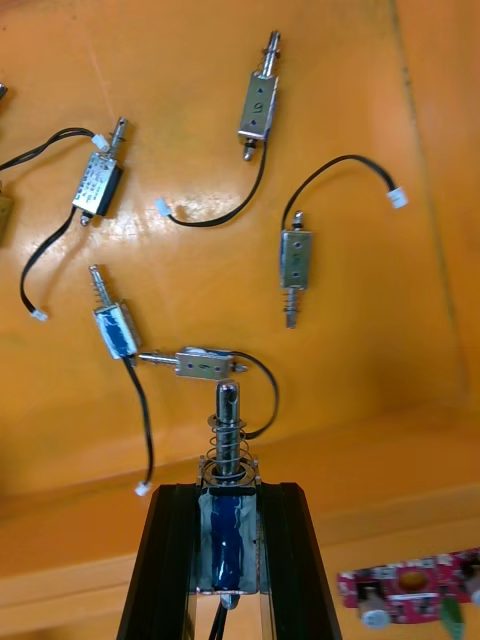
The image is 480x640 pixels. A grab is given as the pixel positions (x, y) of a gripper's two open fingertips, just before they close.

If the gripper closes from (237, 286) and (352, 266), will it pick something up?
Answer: Yes

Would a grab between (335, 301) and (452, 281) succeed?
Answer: No

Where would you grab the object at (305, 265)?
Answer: [[258, 279], [327, 279]]

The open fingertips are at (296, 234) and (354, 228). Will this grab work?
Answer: No

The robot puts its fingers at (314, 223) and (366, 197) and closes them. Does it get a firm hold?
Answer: No

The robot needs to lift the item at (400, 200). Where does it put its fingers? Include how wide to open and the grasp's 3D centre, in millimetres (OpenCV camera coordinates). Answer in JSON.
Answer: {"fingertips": [[347, 191], [406, 181]], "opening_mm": 30, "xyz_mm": [74, -62, 197]}

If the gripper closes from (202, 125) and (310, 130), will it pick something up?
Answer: Yes

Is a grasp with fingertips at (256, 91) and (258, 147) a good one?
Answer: No

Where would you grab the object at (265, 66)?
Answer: [[225, 95], [296, 107]]

